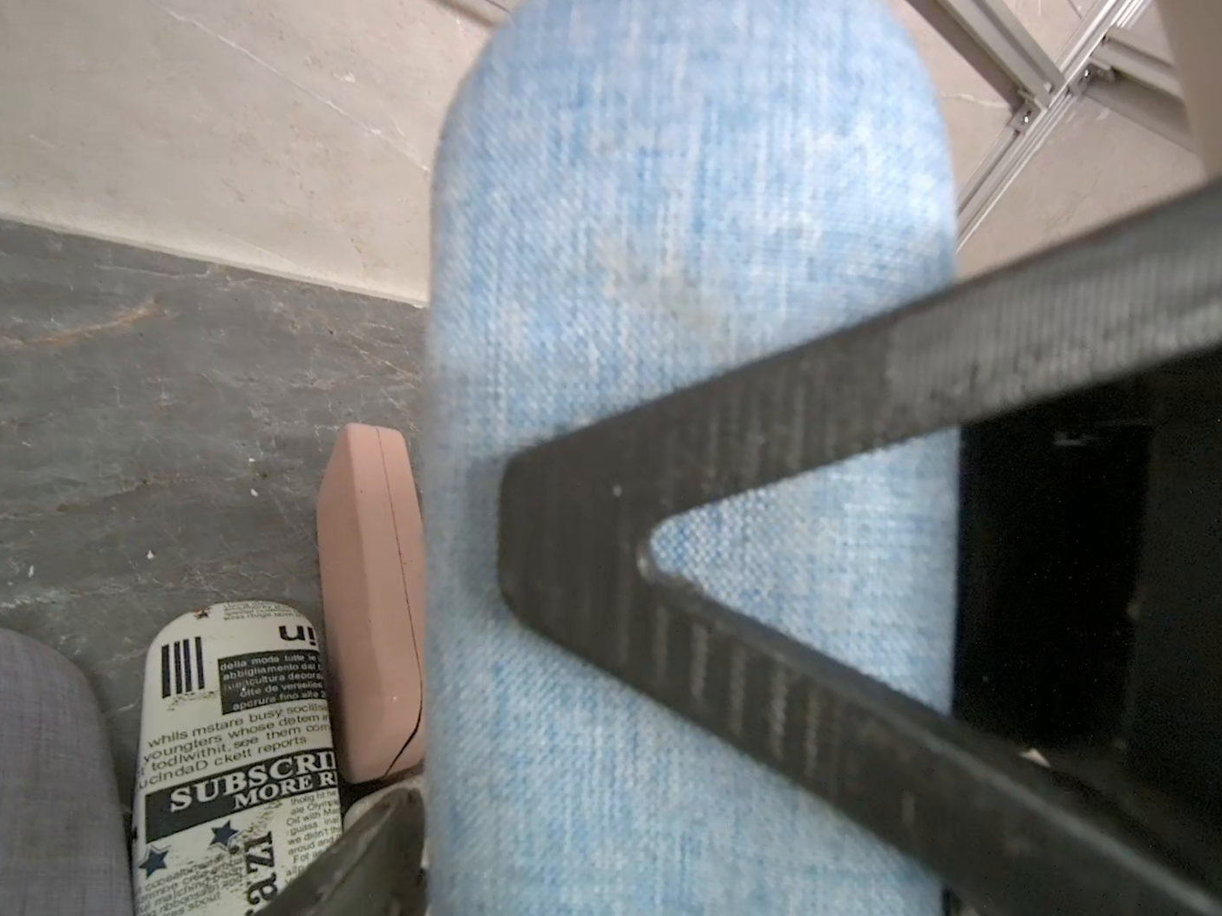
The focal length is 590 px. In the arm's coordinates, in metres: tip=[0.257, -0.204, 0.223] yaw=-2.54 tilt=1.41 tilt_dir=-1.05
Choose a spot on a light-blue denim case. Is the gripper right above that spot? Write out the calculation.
Light-blue denim case: pixel (681, 271)
Spot straight below the gripper: below the image
Gap right in the image ≈ -0.036 m
Gap up in the image ≈ 0.010 m
Image right, in the arm's axes = (cos(yaw), sin(yaw)) = (cos(-2.54), sin(-2.54)) = (-0.824, -0.566)
Image up, in the arm's axes = (-sin(yaw), cos(yaw)) = (0.566, -0.824)
Move = gap right · image right + gap up · image up = -0.036 · (-0.824, -0.566) + 0.010 · (0.566, -0.824) = (0.035, 0.012) m
Goal = tip + move = (0.257, -0.204) + (0.035, 0.012) = (0.292, -0.192) m
Distance to move = √(0.035² + 0.012²) = 0.037 m
Lined up (within 0.02 m)? 0.037 ≥ 0.02, so no
